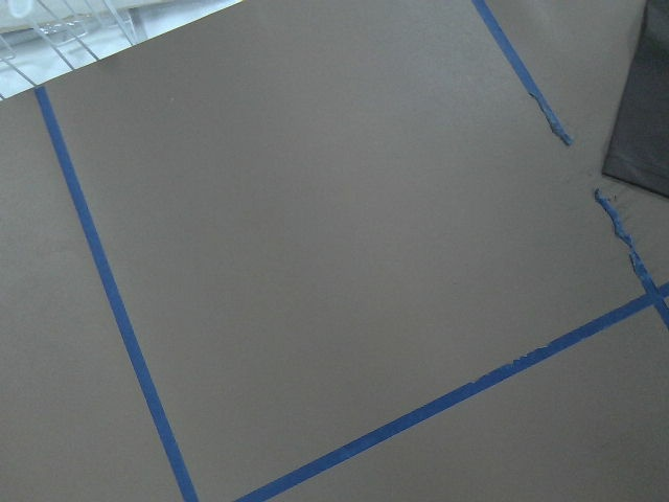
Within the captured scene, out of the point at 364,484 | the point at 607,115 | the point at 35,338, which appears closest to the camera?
the point at 364,484

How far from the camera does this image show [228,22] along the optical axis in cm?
45.3

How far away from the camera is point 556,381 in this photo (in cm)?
38.7

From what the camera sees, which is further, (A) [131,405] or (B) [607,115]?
(B) [607,115]

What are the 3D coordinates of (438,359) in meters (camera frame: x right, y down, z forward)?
(0.083, 0.085, 0.392)

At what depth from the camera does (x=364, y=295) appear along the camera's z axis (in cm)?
40.2

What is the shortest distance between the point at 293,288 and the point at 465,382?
158 mm

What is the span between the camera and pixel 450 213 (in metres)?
0.415

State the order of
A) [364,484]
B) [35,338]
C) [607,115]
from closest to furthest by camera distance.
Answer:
1. [364,484]
2. [35,338]
3. [607,115]

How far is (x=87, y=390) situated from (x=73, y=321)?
0.057 metres

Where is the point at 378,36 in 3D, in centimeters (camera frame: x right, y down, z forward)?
(4.1, -20.1, 44.9)

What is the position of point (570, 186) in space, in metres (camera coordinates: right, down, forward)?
(0.203, -0.058, 0.419)

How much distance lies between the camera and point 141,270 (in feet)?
1.338

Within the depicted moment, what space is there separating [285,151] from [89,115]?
18.0 cm

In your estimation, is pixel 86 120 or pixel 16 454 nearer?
pixel 16 454

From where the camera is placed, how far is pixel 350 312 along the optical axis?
40.0 centimetres

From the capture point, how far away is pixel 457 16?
45.3cm

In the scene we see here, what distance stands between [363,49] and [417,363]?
28.4 centimetres

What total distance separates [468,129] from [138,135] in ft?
0.960

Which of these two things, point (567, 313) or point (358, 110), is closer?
point (567, 313)

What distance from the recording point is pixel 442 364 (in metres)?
0.391

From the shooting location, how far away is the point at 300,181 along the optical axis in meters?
0.422

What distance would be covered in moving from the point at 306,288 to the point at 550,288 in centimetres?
20.1
